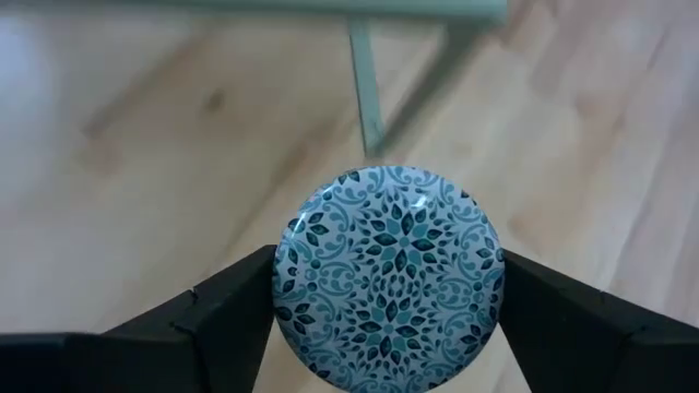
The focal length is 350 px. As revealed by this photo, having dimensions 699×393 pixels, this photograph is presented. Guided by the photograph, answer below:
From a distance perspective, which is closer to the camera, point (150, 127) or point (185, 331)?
point (185, 331)

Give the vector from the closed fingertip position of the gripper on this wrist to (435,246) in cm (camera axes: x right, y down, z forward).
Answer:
(1.0, -0.8, -2.3)

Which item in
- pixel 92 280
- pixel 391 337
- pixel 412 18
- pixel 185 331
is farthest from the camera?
pixel 92 280

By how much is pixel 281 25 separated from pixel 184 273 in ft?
0.611

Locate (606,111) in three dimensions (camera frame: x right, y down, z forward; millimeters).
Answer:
(221, -77, 305)

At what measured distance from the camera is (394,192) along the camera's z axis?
87 millimetres

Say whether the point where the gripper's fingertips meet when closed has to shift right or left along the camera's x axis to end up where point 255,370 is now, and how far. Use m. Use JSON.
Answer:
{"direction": "left", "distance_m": 0.034}

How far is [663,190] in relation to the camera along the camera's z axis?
0.294 meters

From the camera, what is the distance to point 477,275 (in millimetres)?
88

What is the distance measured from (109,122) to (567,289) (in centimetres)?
25.0

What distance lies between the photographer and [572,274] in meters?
0.255

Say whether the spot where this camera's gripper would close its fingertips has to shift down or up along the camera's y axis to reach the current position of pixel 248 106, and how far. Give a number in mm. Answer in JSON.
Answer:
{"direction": "up", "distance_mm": 82}

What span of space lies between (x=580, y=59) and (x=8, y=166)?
0.431 m

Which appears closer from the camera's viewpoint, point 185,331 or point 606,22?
point 185,331

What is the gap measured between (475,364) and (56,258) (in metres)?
0.254

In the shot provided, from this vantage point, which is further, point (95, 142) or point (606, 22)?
point (606, 22)

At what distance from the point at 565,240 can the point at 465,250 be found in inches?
8.56

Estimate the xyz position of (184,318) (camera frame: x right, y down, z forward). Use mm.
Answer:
(-30, 21, 63)

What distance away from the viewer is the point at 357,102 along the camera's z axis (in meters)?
0.256

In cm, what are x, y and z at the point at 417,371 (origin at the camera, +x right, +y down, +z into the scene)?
(1.6, 4.3, 8.8)

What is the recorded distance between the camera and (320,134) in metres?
0.244

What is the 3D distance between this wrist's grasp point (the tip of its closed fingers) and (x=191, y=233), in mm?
146

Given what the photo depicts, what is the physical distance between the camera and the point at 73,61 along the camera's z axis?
22.1cm

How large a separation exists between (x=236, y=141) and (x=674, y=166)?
1.189 feet

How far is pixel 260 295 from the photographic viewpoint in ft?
0.289

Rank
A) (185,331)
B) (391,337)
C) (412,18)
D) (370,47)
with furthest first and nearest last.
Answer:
(370,47)
(412,18)
(391,337)
(185,331)

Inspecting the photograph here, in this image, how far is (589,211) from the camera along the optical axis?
27.3cm
